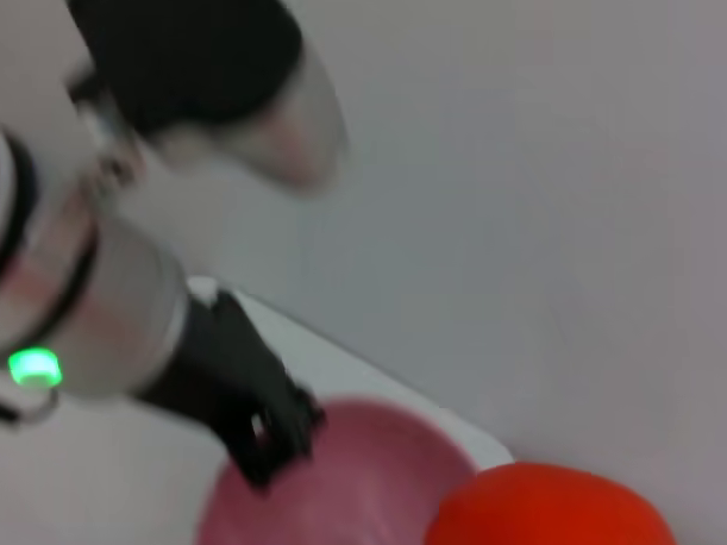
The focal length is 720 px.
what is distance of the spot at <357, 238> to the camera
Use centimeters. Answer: 59.6 cm
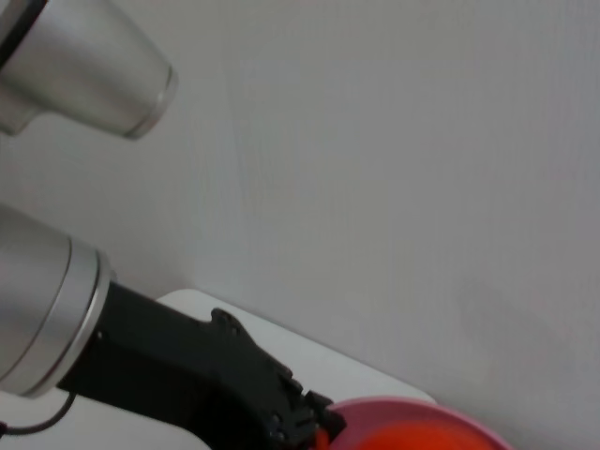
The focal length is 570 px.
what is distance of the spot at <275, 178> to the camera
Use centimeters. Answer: 58.6 cm
